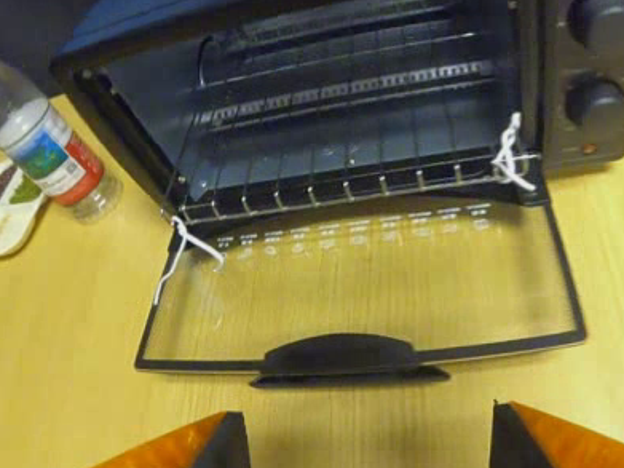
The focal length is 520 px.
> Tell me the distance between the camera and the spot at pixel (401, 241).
40 cm
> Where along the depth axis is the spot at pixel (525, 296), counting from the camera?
34 cm
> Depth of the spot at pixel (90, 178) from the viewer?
45 cm
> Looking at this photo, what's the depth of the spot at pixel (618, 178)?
37 cm
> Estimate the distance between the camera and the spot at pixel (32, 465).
36 cm
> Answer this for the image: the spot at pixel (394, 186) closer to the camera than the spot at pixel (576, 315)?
No
